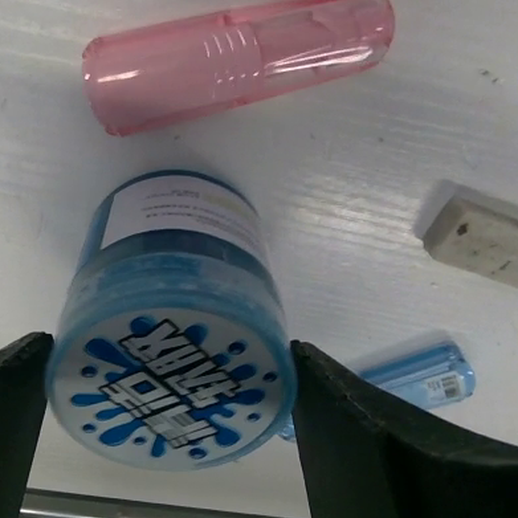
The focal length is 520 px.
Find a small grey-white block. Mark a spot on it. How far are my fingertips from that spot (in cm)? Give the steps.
Where the fingertips would meet: pixel (166, 349), depth ≈ 14.9 cm
Small grey-white block: pixel (474, 239), depth ≈ 17.2 cm
Ahead = object depth - fingertip depth = 17.2 - 14.9 = 2.3 cm
Right of the fingertips ≈ 10.2 cm
Down from the fingertips ≈ -3.4 cm
Straight-line distance = √(ahead² + right² + down²) = √(2.3² + 10.2² + (-3.4)²) = 11.0 cm
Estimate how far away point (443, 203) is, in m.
0.177
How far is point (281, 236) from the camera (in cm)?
18.4
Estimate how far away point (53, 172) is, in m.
0.170
